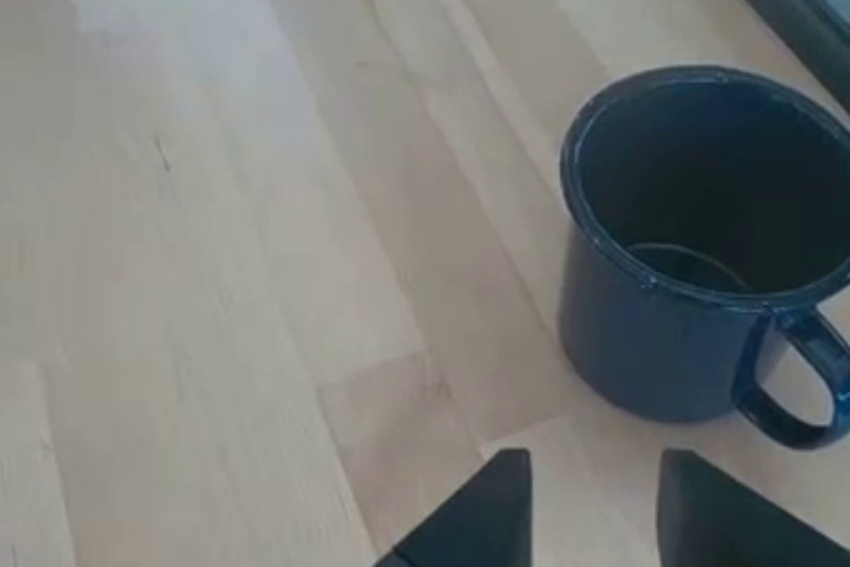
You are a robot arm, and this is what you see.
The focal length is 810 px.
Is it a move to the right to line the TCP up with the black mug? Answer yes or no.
Yes.
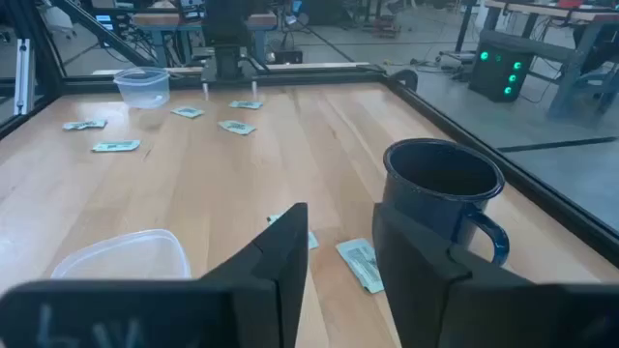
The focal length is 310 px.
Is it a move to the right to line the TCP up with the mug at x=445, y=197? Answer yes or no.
Yes.
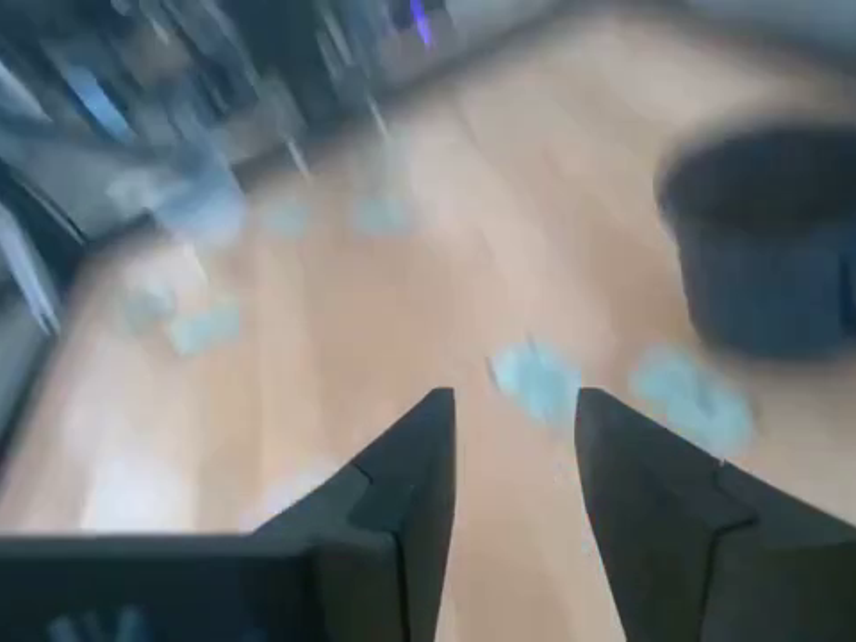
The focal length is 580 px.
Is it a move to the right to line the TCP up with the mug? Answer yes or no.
Yes.
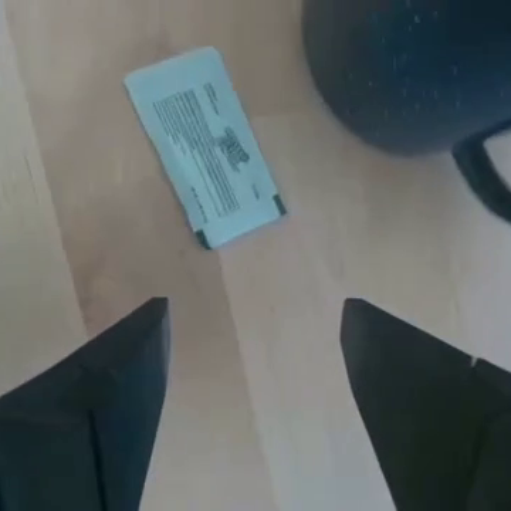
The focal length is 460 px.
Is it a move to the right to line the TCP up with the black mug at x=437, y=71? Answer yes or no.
Yes.
